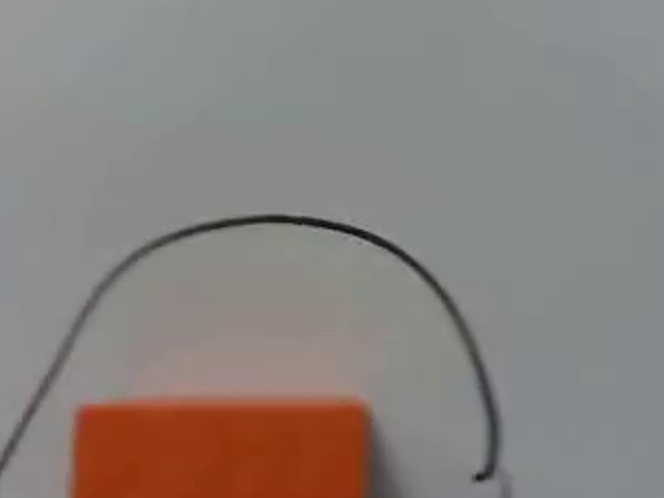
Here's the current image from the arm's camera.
What's the camera's distance to the spot at 357,468?
A: 13.3 cm
B: 8.0 cm
C: 37.0 cm
D: 22.2 cm
D
From where this photo was taken, how far away is the spot at 520,239?
A: 13.4 cm
B: 6.4 cm
C: 28.1 cm
C
Could you estimate how far the spot at 219,188 is from the camera?
A: 28.2 cm
B: 14.1 cm
A
Give me the depth of the spot at 33,304.
A: 28.0 cm
B: 13.0 cm
A
Guess how far the spot at 204,22 is from the lens.
A: 6.1 cm
B: 28.5 cm
C: 61.7 cm
D: 13.2 cm
B
